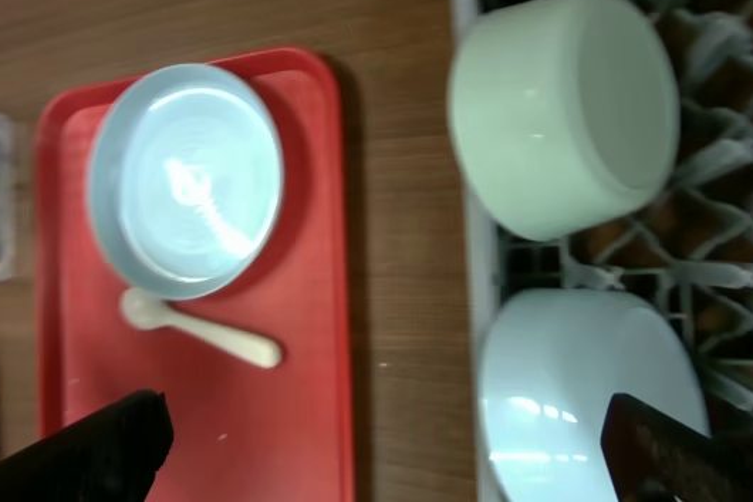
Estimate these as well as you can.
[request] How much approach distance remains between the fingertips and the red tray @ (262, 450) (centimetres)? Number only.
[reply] 18
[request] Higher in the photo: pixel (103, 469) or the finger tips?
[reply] the finger tips
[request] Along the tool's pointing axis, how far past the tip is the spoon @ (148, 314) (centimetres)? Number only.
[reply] 25
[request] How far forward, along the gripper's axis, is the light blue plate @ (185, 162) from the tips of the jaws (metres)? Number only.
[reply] 0.30
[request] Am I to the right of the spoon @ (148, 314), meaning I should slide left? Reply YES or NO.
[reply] YES
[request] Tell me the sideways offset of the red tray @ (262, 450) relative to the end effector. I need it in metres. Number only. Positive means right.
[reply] -0.09
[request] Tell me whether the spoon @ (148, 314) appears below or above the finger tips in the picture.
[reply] above
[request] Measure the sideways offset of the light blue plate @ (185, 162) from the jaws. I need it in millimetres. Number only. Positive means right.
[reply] -164
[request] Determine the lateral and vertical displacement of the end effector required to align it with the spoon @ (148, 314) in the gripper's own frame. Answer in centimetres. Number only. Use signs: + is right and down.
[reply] (-19, 14)
